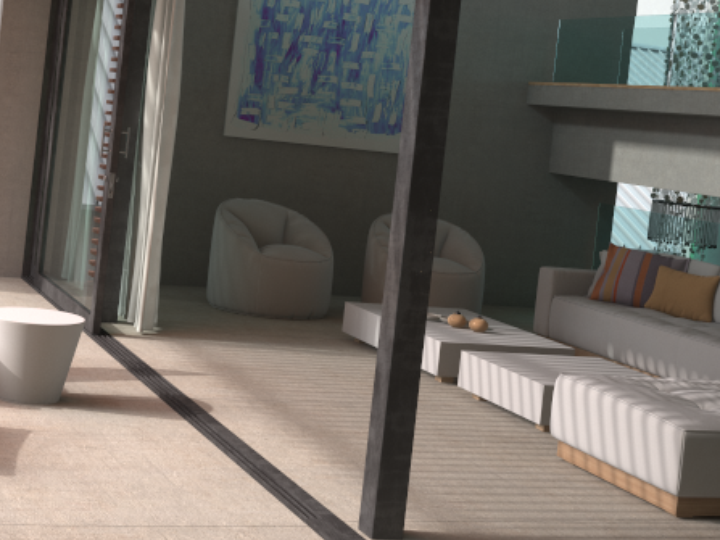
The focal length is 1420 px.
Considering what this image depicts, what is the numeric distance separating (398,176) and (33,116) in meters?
6.31

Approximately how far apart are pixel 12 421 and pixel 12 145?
4.86 meters

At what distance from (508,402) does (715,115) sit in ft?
11.4

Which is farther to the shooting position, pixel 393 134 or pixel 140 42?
pixel 393 134

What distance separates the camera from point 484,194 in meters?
12.4

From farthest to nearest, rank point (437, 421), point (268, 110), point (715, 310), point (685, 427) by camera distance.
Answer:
point (268, 110)
point (715, 310)
point (437, 421)
point (685, 427)

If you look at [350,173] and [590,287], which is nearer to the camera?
[590,287]

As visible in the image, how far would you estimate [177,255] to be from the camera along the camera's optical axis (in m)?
11.4

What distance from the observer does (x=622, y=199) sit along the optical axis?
1311 cm

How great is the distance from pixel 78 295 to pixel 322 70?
341cm

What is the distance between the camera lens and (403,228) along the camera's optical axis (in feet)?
16.6

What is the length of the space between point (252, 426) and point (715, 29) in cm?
543

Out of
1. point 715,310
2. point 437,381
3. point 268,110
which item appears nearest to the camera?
point 437,381

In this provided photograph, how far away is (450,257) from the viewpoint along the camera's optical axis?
11.0 metres

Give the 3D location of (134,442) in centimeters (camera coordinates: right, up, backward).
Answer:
(-98, -74, -620)

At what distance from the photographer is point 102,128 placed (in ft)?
29.2

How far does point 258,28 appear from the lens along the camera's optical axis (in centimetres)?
1136

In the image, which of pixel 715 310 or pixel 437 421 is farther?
pixel 715 310

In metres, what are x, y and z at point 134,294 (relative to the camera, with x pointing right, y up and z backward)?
(-1.45, -0.15, -9.17)

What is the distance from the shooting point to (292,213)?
1094cm

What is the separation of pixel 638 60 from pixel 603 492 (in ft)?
18.9

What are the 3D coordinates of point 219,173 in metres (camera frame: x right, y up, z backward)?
(-1.13, 0.78, -11.43)

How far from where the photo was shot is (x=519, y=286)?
498 inches
